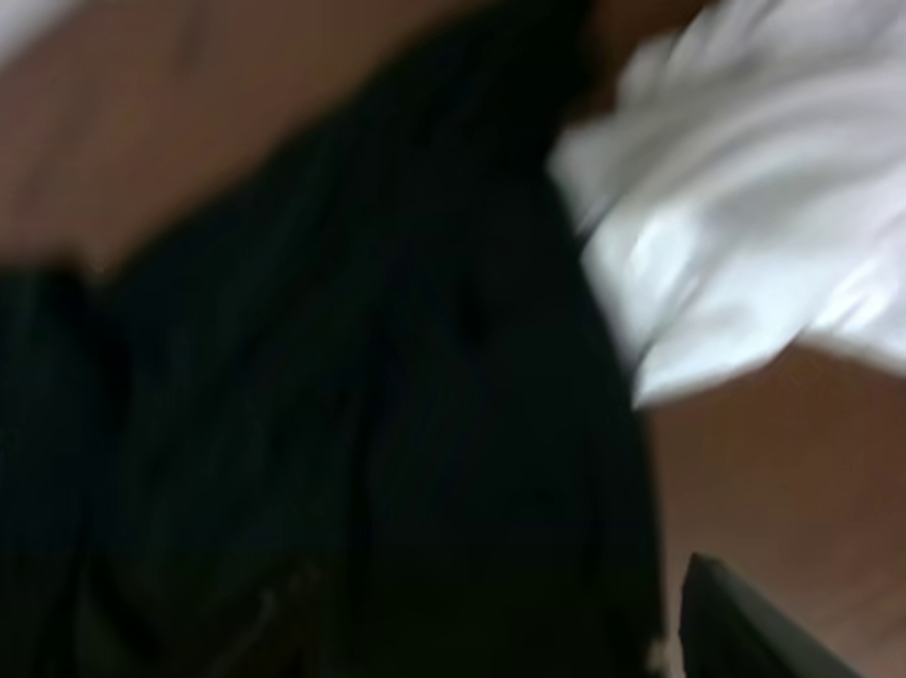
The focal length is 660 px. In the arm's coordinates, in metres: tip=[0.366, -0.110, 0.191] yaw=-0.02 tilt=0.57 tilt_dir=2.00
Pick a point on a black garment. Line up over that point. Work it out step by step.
Black garment: pixel (330, 396)
Going straight down, the gripper lands at: (626, 477)
Gap right in the picture: about -0.145 m
Gap up in the picture: about 0.036 m
Picture right, in the arm's axes = (cos(yaw), sin(yaw)) = (cos(-0.02), sin(-0.02)) = (1.000, -0.020)
Picture up, in the arm's axes = (-sin(yaw), cos(yaw)) = (0.020, 1.000)
Move = gap right * picture right + gap up * picture up = -0.145 * (1.000, -0.020) + 0.036 * (0.020, 1.000) = (-0.144, 0.039) m
Target = tip + move = (0.366, -0.110) + (-0.144, 0.039) = (0.222, -0.071) m
Length of the move = sqrt((-0.144)^2 + 0.039^2) = 0.149 m
Lined up before moving (within 0.02 m)? 0.149 >= 0.02, so no
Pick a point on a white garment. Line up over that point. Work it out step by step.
White garment: pixel (862, 181)
Going straight down, the gripper lands at: (626, 477)
Gap right in the picture: about 0.095 m
Gap up in the picture: about 0.120 m
Picture right, in the arm's axes = (cos(yaw), sin(yaw)) = (cos(-0.02), sin(-0.02)) = (1.000, -0.020)
Picture up, in the arm's axes = (-sin(yaw), cos(yaw)) = (0.020, 1.000)
Move = gap right * picture right + gap up * picture up = 0.095 * (1.000, -0.020) + 0.120 * (0.020, 1.000) = (0.097, 0.118) m
Target = tip + move = (0.366, -0.110) + (0.097, 0.118) = (0.463, 0.008) m
Length of the move = sqrt(0.097^2 + 0.118^2) = 0.153 m
Lined up before moving (within 0.02 m)? 0.153 >= 0.02, so no
